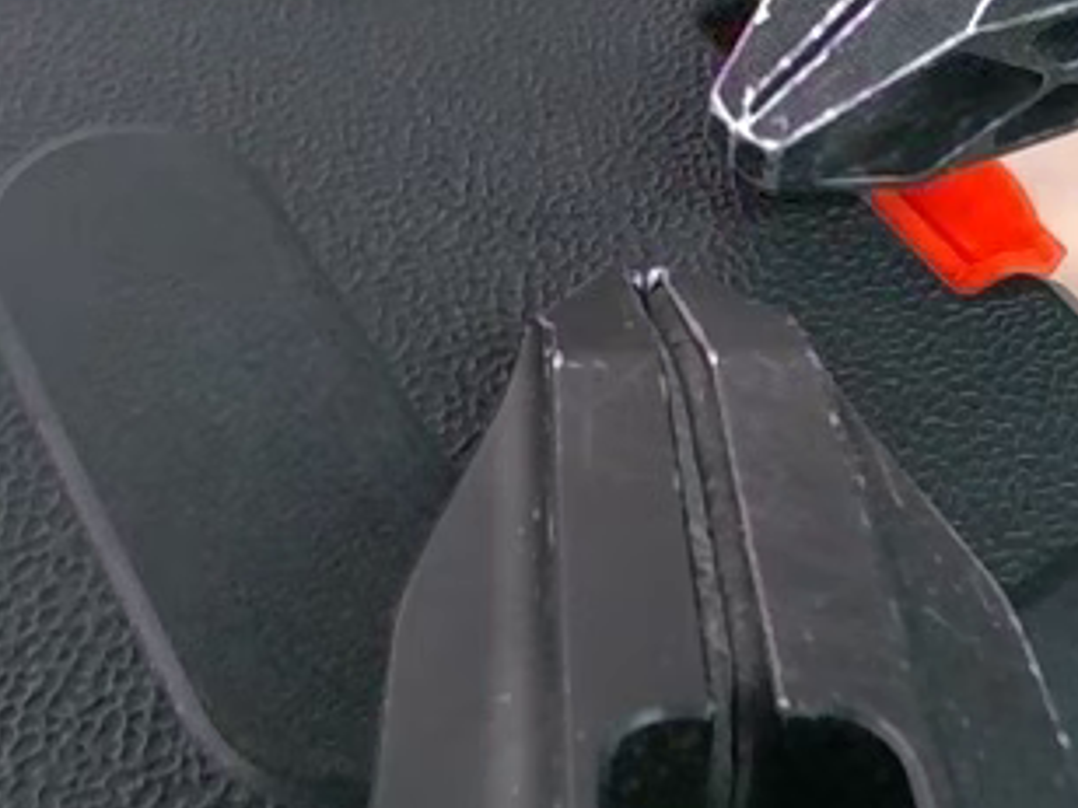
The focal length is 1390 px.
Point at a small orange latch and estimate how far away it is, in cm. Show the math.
Location: (971, 218)
Edges: (955, 173), (984, 289)
Size in pixels = sqrt((984 - 955)^2 + (289 - 173)^2) = 120 px
True size ≈ 1.1 cm
Distance from the camera = focal length * true size / size in pixels = 1390 * 1.1 / 120 = 12.7 cm
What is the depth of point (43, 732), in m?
0.086
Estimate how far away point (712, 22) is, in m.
0.134
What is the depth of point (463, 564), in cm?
6.7
